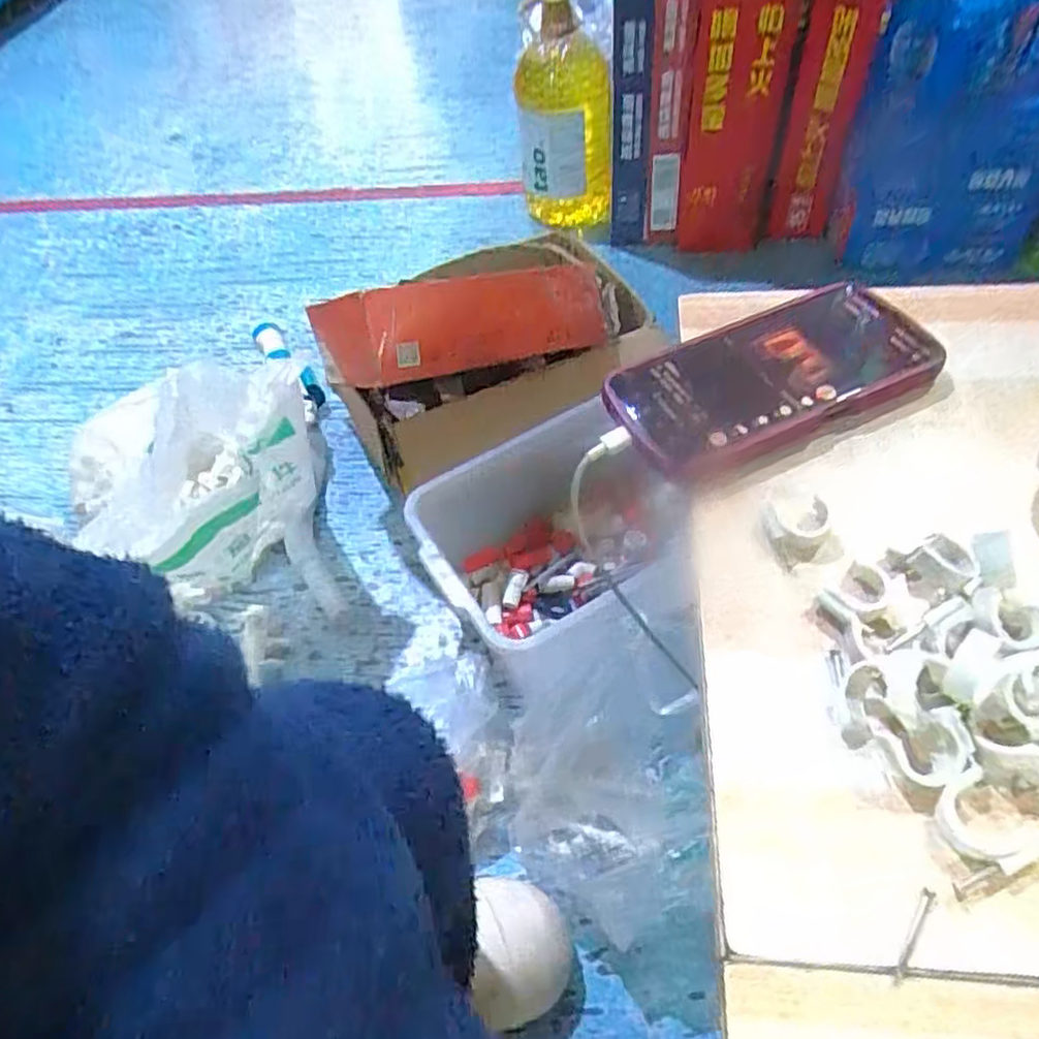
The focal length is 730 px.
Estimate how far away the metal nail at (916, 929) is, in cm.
23.4
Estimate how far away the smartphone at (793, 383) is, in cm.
37.8
